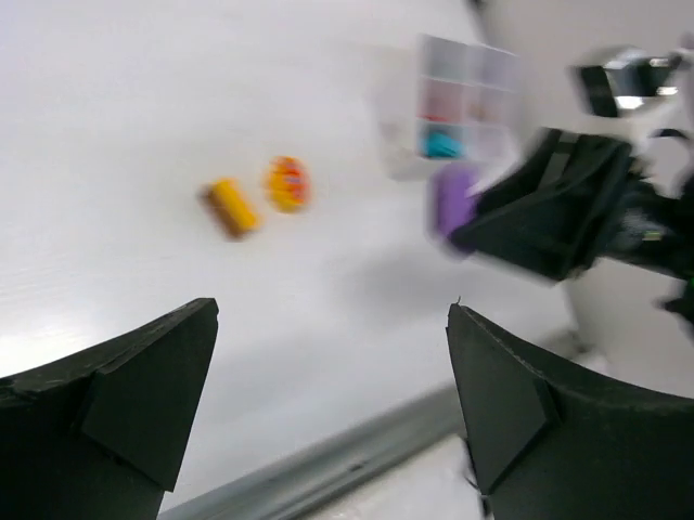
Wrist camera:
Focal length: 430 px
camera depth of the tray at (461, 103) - 616 millimeters
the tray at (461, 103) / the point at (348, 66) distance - 180 millimeters
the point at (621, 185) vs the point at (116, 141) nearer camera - the point at (621, 185)
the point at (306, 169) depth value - 563 millimeters
